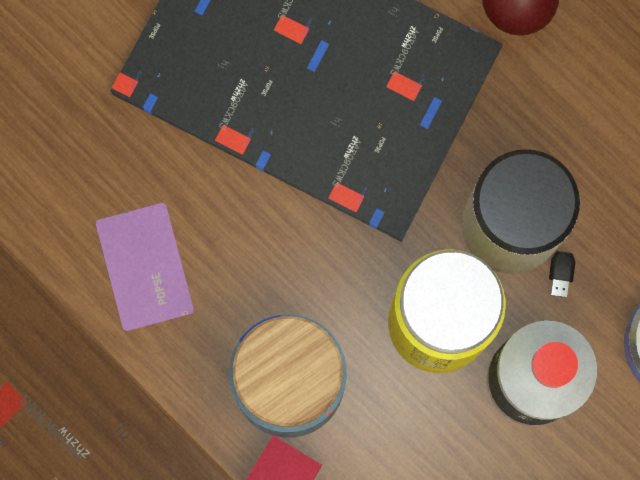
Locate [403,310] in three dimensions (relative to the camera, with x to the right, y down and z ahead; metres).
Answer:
(0.056, 0.047, 1.338)

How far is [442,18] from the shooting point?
4.928ft

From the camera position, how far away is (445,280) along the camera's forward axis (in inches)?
52.77

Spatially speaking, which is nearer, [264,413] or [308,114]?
[264,413]

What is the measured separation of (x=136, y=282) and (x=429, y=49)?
280mm

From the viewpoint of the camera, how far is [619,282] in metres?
1.484

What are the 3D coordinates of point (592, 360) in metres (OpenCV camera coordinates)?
(0.187, 0.083, 1.374)

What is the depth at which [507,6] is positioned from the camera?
146.2 cm

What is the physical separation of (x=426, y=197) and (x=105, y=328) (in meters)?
0.257

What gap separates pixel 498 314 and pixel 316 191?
0.208 m

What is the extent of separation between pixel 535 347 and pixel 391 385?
0.498 ft

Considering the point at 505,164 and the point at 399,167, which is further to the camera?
the point at 399,167

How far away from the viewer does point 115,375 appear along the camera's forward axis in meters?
2.329

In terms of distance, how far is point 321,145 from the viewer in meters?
1.487

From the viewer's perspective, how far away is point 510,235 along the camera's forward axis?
1377mm

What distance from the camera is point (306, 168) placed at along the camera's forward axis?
1.485 metres
